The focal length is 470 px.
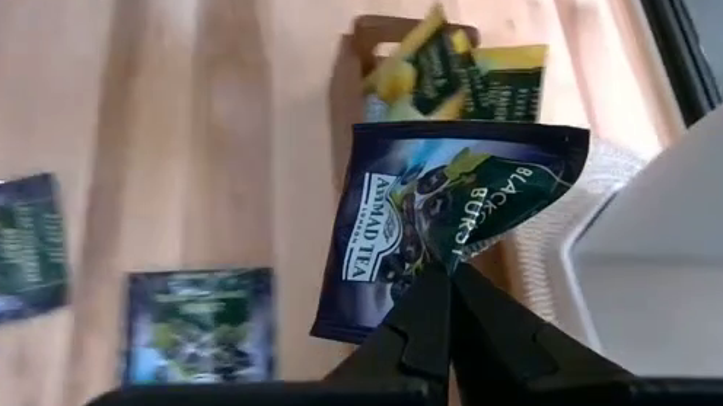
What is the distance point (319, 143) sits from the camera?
0.28 metres

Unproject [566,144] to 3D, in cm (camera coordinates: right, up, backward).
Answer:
(4.9, 1.4, -10.8)

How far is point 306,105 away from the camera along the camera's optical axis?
0.932ft

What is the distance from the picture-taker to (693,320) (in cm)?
17.0

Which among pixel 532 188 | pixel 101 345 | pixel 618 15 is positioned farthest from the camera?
pixel 618 15

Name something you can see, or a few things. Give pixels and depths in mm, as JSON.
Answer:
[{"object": "dark blue tea sachet", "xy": [436, 221], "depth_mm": 119}]

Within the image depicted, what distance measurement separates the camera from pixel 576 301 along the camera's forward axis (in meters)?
0.24

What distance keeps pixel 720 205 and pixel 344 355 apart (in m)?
0.18

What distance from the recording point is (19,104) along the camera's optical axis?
249 millimetres

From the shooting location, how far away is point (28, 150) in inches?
9.54

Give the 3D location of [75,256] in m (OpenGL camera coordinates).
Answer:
(-0.130, -0.025, -0.229)

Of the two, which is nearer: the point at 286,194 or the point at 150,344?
the point at 150,344

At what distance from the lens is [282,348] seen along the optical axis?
0.765 ft

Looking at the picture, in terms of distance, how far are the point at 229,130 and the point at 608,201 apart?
0.732ft

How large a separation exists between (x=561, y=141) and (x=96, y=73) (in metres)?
0.25

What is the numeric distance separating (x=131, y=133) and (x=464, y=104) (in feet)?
0.56

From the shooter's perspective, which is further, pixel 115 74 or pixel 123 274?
pixel 115 74

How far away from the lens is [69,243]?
0.758 ft
